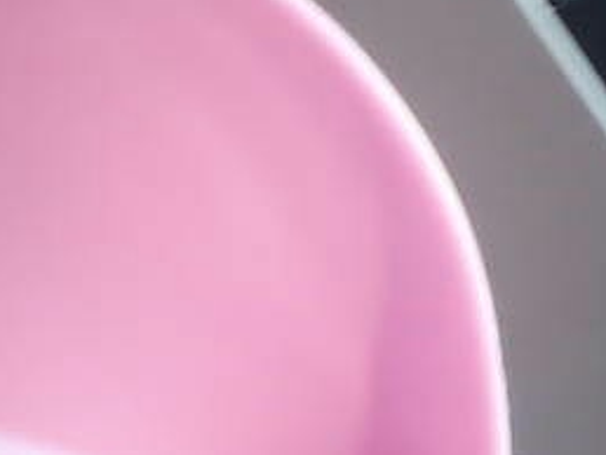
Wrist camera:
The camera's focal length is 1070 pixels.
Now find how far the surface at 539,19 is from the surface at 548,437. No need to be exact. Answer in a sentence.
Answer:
The segment joining the surface at 548,437 and the surface at 539,19 has a length of 24 cm.
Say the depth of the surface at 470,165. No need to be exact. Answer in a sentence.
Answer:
In camera coordinates, the surface at 470,165 has a depth of 55 cm.
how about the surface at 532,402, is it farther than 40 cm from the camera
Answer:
Yes.
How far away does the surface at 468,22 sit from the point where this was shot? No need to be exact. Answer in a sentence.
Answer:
The camera sees the surface at 468,22 at a depth of 51 cm.
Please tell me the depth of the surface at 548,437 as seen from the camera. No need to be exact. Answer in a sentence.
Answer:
Looking through the camera, the surface at 548,437 is about 61 cm away.
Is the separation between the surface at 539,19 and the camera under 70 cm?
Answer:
Yes.
